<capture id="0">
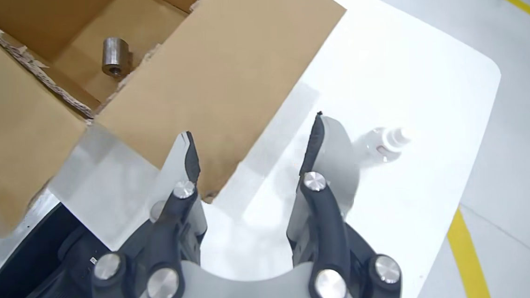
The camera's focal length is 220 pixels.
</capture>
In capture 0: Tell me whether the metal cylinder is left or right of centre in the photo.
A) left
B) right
A) left
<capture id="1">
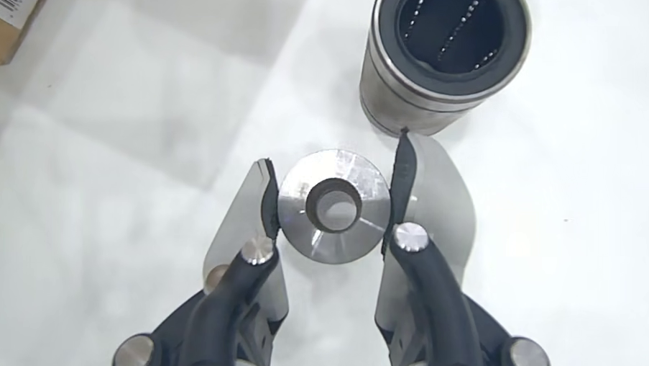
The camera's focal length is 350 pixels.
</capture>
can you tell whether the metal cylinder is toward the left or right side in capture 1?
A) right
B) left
A) right
